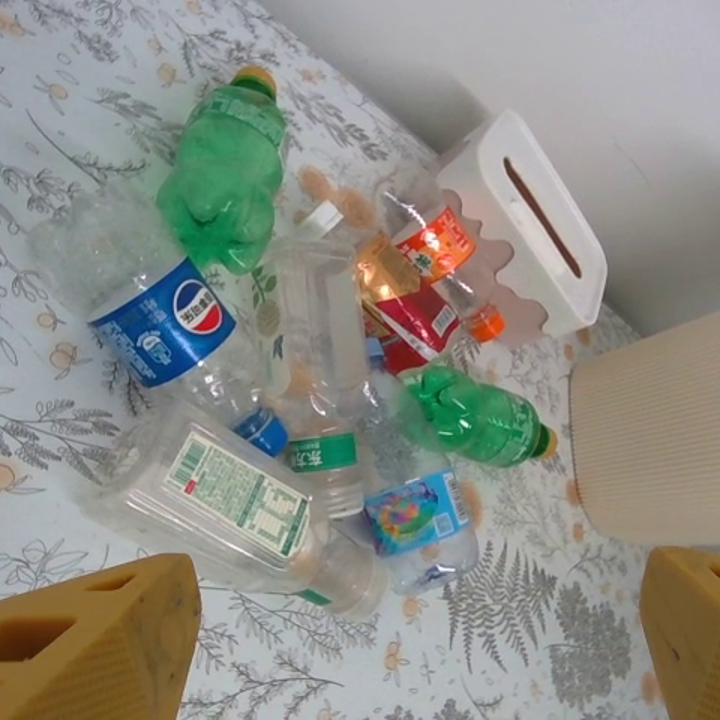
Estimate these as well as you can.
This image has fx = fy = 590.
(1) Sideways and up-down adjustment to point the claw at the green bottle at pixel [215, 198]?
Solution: Move 0.103m left and 0.018m up to align with the green bottle at pixel [215, 198].
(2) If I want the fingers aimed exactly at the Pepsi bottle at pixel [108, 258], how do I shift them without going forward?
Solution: Move 0.135m left and 0.002m up.
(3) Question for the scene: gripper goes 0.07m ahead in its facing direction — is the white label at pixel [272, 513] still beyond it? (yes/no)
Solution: Yes
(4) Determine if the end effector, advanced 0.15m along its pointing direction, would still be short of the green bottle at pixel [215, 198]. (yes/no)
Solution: Yes
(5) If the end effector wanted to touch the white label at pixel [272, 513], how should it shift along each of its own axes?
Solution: Measured from the fingertips in gripper coordinates, the white label at pixel [272, 513] lies 0.068m left, 0.114m down and 0.151m forward.
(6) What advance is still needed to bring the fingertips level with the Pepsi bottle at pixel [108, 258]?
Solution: Something like 0.180m.
